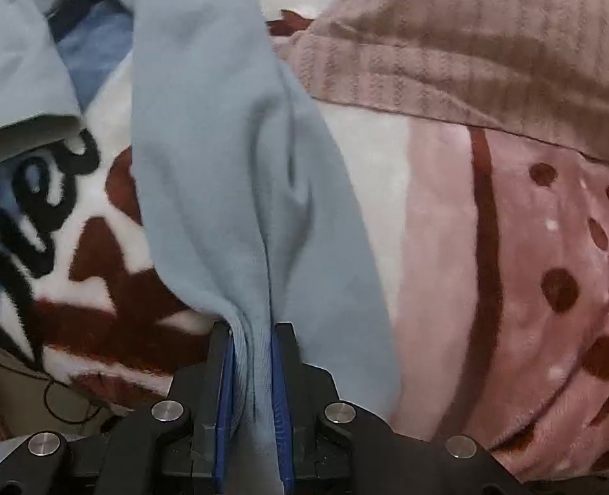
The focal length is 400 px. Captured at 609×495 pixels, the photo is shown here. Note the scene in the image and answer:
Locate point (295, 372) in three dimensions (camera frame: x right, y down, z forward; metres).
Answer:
(-0.002, 0.031, 0.094)

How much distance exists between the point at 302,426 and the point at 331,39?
17.3 cm

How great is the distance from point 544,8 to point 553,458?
0.656 feet

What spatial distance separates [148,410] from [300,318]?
61 mm

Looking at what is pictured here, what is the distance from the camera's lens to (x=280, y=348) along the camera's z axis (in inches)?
4.09

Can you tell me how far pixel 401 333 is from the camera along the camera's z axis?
13.5 centimetres

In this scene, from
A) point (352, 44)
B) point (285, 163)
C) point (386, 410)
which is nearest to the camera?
point (386, 410)

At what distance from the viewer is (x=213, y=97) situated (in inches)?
6.00

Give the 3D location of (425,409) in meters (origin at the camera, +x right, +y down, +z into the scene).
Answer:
(0.044, 0.056, 0.128)

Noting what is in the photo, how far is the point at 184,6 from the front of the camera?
19.4 centimetres

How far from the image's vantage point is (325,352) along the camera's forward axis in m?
0.123

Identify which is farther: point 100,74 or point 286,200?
point 100,74

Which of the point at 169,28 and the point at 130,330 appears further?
the point at 169,28

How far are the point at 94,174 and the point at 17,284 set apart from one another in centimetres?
6.1

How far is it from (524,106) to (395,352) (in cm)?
13.9

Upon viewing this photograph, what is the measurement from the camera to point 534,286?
141 millimetres

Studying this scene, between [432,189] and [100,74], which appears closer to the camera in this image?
[432,189]

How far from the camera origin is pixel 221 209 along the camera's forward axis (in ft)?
0.431

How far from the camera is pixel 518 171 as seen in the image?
166mm

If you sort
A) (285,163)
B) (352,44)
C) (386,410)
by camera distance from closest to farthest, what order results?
(386,410) → (285,163) → (352,44)

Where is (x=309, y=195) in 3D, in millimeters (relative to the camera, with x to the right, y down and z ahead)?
(2, -18, 141)

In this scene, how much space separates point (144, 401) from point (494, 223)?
0.510 ft

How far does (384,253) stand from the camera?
0.145m
